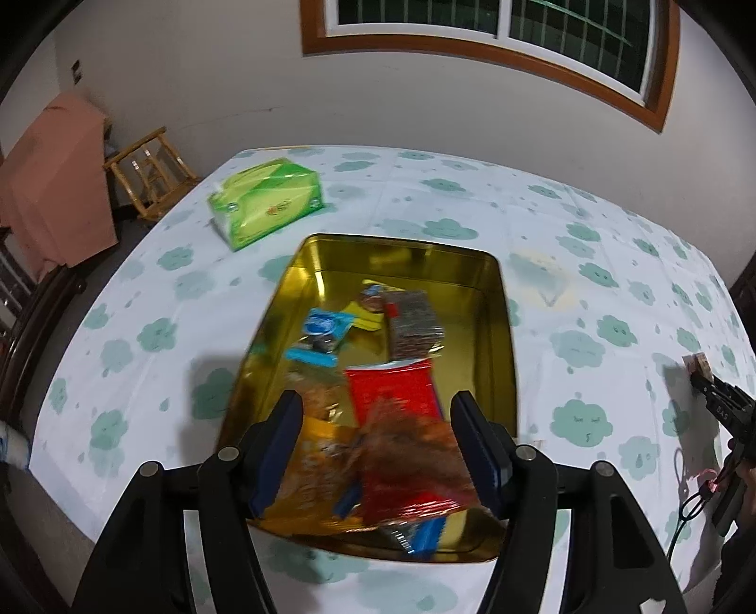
Operator: Moving the blue packet at column 322, row 331 so it sits at the wooden chair at column 151, row 170: farther from the camera, or closer to the camera?
[A] closer [B] farther
Robot: B
Operator: If we moved the golden tin at column 501, row 331 instead of the camera, which way sideways would it need to go to be horizontally centred in the photo?
[A] right [B] left
Robot: B
Operator: Direction check: does moving the wooden chair at column 151, row 170 to the grey sesame block at column 414, row 326 mean going left or right in the image?
[A] right [B] left
Robot: A
